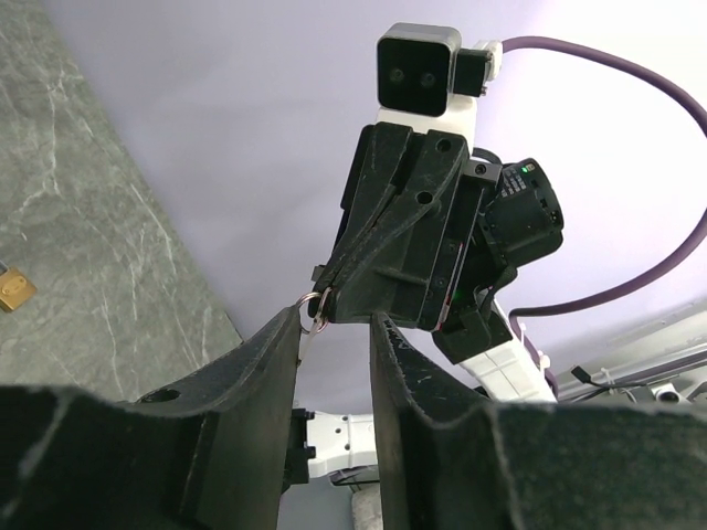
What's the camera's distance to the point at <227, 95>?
Approximately 26.9 in.
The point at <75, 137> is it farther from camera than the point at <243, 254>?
no
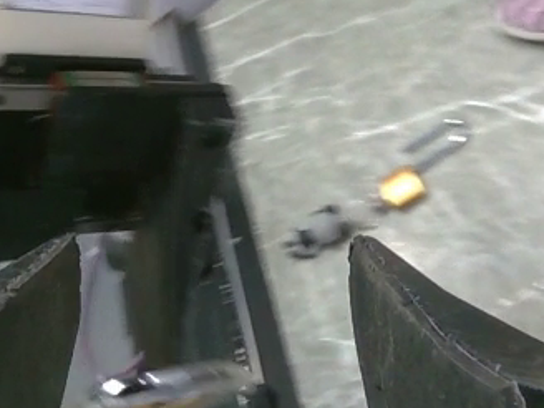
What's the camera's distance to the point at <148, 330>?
Approximately 9.8 in.
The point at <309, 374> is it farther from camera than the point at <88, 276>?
no
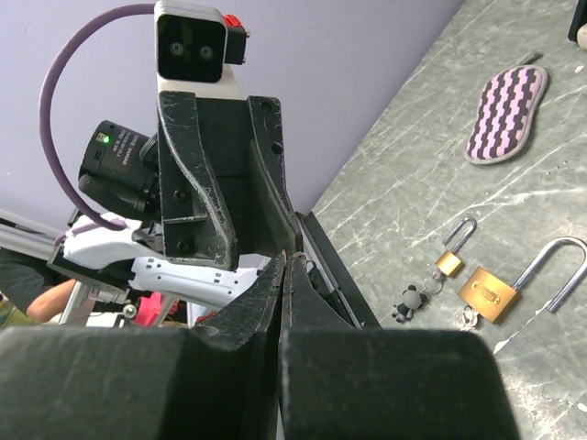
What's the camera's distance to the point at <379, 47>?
Approximately 29.0 in.
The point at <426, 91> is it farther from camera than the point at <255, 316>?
yes
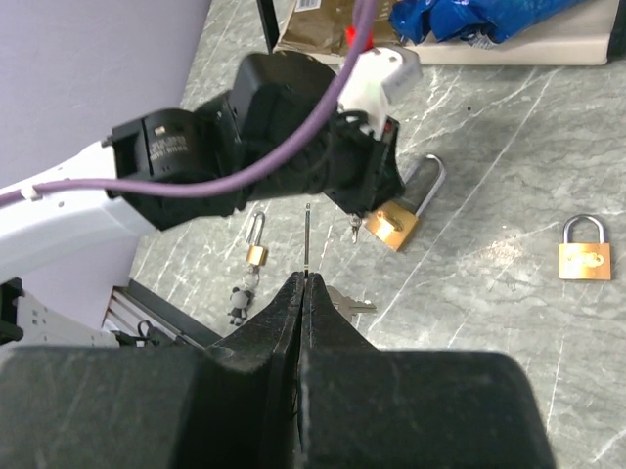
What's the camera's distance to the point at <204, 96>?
Approximately 30.8 in.
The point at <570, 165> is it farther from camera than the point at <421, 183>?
no
